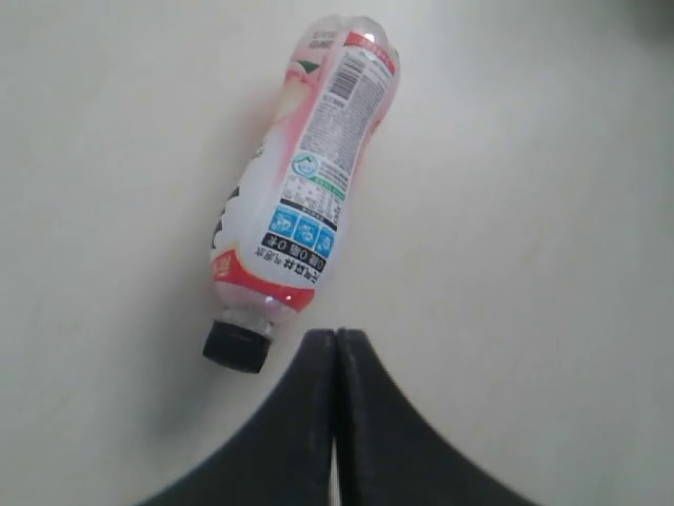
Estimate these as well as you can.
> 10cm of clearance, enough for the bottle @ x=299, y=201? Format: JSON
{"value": true}
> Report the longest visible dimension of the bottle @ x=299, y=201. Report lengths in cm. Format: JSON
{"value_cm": 20.2}
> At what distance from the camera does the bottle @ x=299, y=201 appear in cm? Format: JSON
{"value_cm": 25.2}
